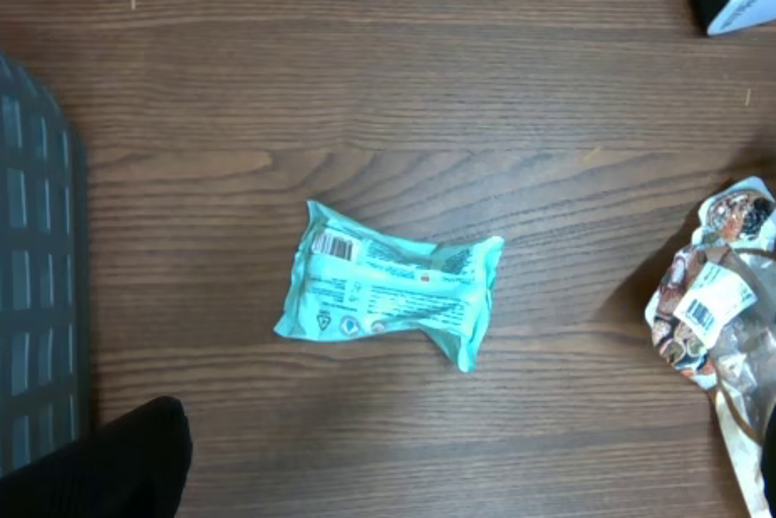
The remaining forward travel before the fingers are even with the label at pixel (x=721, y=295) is twenty-three centimetres.
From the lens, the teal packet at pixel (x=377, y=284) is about thirty-three centimetres away.
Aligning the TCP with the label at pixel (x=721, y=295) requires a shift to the right.
